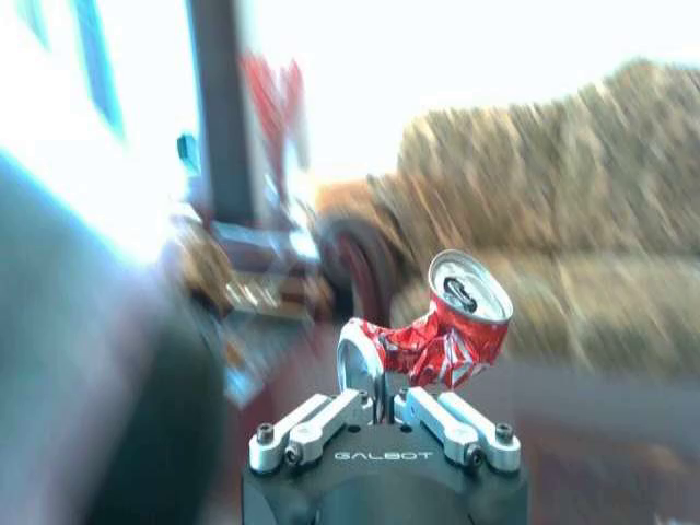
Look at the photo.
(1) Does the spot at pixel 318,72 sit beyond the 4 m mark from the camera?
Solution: Nope.
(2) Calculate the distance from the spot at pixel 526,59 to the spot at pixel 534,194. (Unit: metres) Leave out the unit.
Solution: 0.47
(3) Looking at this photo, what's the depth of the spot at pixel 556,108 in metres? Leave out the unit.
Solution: 1.27
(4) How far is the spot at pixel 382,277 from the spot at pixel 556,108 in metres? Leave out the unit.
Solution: 0.80
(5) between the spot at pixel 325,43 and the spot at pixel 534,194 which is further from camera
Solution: spot at pixel 325,43
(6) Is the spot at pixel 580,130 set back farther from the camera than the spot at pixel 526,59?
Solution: Nope.
